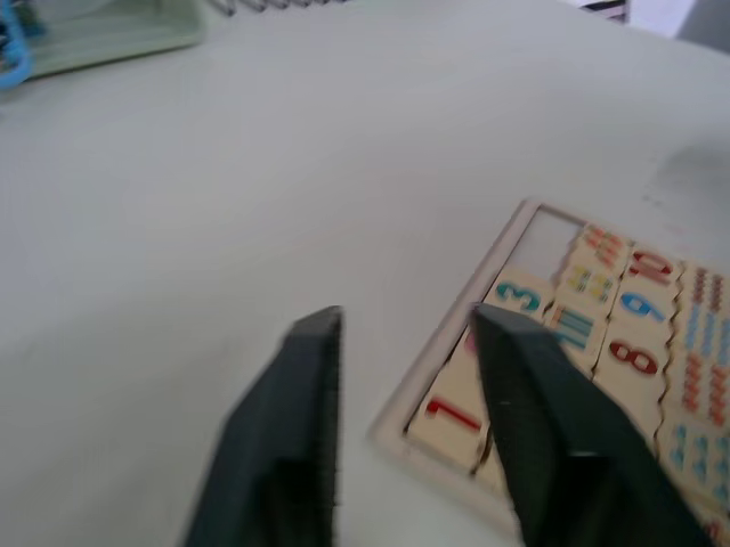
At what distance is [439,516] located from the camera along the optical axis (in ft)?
0.480

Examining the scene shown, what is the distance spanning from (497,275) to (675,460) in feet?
0.346

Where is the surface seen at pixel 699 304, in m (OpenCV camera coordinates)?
(0.172, 0.016, 0.228)

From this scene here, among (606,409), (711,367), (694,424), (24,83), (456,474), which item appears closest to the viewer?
(606,409)

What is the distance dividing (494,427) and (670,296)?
197 millimetres

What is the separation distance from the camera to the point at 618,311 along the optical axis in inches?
8.55

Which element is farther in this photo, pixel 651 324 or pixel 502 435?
pixel 651 324

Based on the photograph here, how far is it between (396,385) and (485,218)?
0.132 m

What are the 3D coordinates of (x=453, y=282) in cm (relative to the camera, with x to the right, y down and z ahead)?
(4.4, 0.4, 22.7)

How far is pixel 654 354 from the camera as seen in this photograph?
200 millimetres

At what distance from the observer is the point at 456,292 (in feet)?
0.727

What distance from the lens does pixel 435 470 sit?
15.5 centimetres

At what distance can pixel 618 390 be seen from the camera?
0.184 meters

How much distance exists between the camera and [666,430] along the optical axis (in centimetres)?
17.4

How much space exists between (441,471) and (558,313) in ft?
0.326

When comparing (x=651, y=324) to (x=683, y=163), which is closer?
(x=651, y=324)

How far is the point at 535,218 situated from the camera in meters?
0.273

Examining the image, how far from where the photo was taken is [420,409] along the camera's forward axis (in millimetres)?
167

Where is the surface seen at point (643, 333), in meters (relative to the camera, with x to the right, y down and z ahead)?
(0.131, 0.028, 0.209)

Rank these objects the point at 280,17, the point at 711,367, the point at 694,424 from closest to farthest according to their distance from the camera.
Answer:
the point at 694,424
the point at 711,367
the point at 280,17

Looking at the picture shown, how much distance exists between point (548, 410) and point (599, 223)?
0.248m

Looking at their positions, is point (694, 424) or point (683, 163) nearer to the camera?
point (694, 424)

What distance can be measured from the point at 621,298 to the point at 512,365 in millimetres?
181
